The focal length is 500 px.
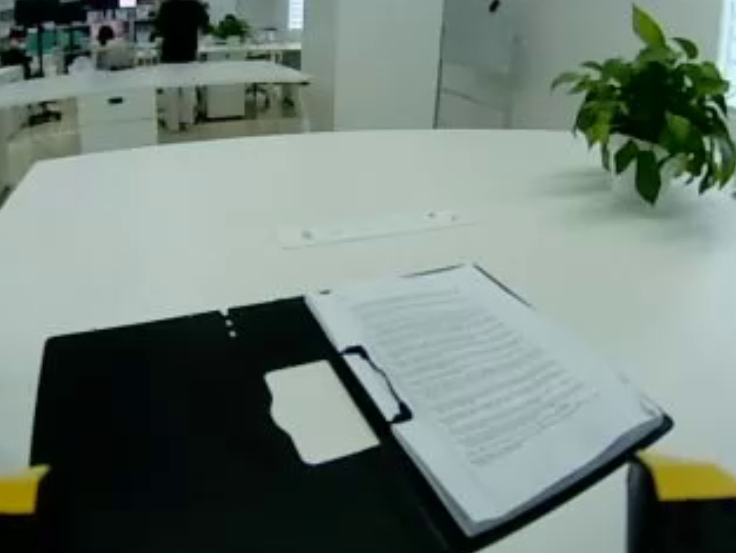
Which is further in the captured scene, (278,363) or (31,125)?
(31,125)

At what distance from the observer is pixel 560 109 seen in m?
2.932

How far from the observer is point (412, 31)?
110.97 inches

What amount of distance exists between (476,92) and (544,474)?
3.743 m

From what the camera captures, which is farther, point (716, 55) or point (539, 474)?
point (716, 55)

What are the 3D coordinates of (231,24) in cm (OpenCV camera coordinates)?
(-158.6, -294.4, 511.3)

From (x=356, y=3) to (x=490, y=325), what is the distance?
267.0 centimetres

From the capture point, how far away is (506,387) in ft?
1.279

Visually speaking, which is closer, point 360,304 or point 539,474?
point 539,474

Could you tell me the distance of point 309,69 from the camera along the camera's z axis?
3.031 m

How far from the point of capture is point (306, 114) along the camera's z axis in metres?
3.183

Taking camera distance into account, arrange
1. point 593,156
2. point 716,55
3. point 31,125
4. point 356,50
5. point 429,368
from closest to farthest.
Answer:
point 429,368, point 593,156, point 716,55, point 356,50, point 31,125

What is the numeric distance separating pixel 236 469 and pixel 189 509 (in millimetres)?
46

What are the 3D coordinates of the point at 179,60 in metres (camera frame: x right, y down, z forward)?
(-1.708, -1.962, 3.970)

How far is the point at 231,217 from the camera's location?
0.690 m

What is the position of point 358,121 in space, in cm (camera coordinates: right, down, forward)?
(-5.3, -95.1, 293.4)

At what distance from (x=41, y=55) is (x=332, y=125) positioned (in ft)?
12.872

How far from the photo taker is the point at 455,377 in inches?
15.68

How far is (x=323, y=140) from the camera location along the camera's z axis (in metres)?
1.124

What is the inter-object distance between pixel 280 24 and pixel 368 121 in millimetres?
4110

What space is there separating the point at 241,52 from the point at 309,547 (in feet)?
16.791

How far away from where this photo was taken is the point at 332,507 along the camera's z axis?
293mm

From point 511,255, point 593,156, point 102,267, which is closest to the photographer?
point 102,267
